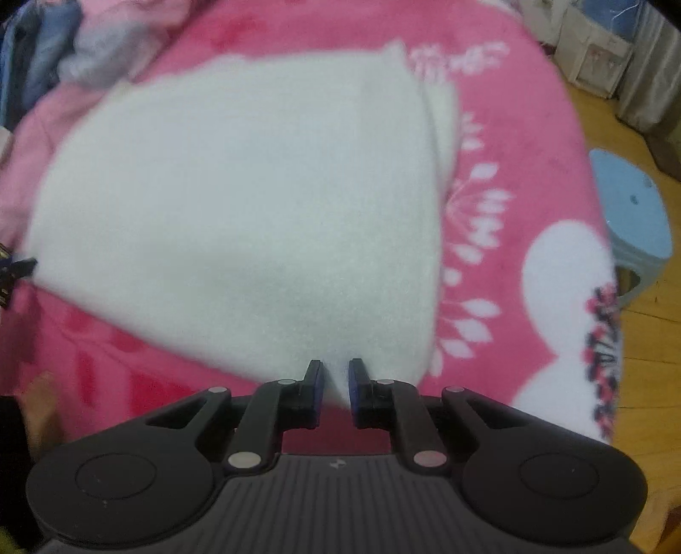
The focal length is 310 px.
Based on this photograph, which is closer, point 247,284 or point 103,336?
point 247,284

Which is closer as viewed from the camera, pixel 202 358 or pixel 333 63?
pixel 202 358

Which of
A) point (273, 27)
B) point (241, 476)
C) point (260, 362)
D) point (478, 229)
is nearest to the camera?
point (241, 476)

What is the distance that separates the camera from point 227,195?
0.614 ft

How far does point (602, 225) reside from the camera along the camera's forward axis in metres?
0.194

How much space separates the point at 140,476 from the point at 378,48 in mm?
403

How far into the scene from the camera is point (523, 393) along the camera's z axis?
0.513ft

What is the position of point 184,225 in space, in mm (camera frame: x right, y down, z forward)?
(-98, -43, 185)

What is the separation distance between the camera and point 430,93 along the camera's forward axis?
0.199 meters

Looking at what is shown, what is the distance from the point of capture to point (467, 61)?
257mm

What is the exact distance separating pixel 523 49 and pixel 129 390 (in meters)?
0.555

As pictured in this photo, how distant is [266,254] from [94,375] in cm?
18.7

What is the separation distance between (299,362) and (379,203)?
94 millimetres

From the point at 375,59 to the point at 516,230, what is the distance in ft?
0.601

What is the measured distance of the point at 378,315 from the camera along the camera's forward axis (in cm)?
15.6

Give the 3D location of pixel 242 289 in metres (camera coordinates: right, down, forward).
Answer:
(-0.052, -0.002, 0.171)

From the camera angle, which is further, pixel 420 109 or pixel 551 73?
pixel 551 73

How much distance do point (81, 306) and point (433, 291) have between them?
278 millimetres

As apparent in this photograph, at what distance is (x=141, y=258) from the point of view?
0.603ft

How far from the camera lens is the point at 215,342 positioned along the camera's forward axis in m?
0.163

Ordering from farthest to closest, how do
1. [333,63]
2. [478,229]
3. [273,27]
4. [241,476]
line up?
[273,27] → [333,63] → [478,229] → [241,476]

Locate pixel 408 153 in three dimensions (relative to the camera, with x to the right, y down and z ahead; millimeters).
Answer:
(46, -90, 190)

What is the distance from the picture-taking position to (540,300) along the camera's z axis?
0.567ft
